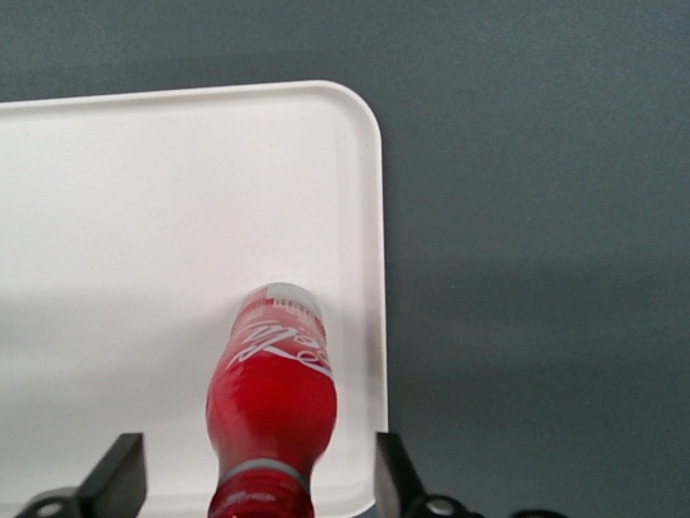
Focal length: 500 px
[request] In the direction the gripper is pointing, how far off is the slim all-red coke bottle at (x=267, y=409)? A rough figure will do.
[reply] 0.01 m
